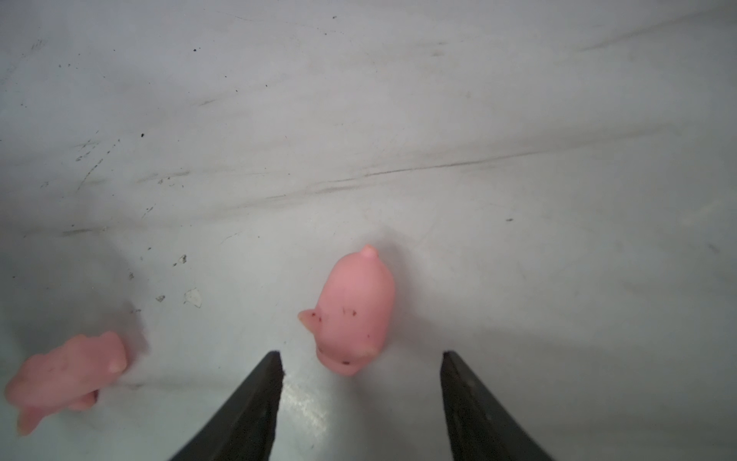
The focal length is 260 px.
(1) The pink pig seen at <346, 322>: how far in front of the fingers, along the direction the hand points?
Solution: It's 0.007 m.
